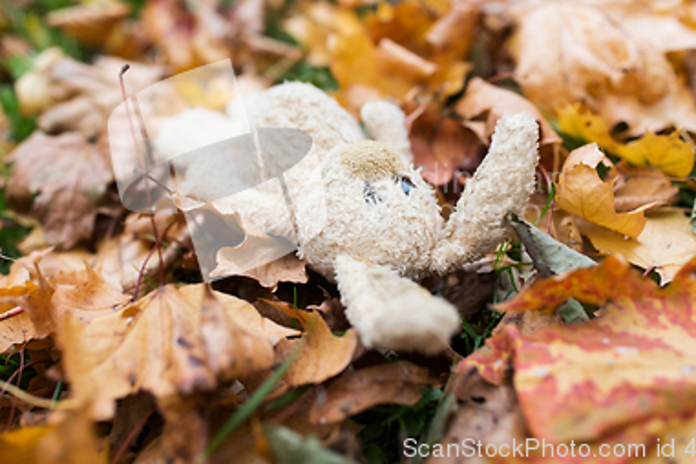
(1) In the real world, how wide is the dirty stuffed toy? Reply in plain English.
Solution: Approximately 4.1 in.
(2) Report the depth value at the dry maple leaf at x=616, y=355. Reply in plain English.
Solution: Its depth is about 11.0 in.
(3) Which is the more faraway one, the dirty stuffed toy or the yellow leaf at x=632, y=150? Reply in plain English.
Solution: The yellow leaf, I'd say.
